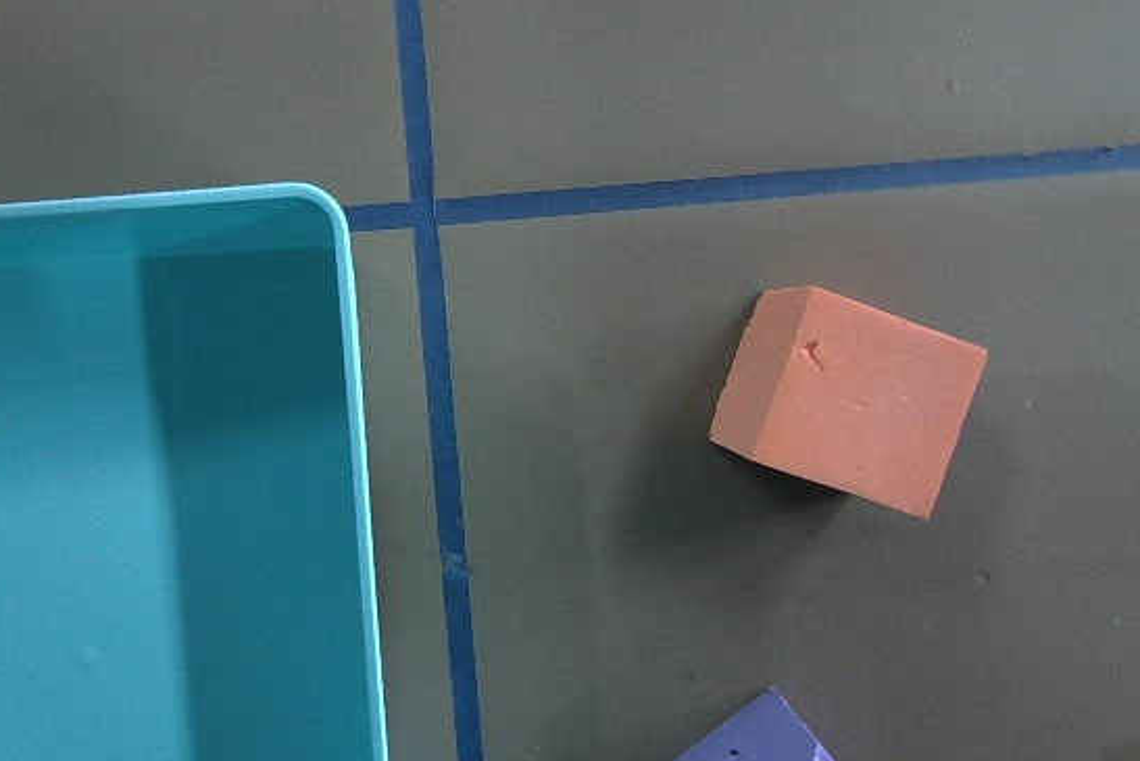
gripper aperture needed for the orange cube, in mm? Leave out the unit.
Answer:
80
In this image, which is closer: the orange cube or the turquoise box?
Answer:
orange cube
